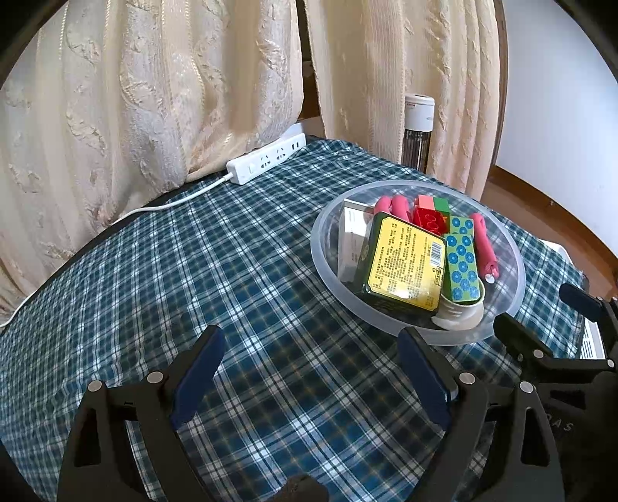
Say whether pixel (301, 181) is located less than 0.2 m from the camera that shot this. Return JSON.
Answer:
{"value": false}
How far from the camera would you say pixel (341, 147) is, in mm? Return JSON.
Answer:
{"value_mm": 452}
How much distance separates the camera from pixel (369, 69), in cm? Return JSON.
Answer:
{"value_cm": 38.2}
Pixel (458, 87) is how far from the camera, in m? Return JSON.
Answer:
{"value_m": 0.590}
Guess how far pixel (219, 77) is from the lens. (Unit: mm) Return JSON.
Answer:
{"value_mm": 328}
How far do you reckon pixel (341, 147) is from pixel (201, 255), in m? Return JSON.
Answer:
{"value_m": 0.355}
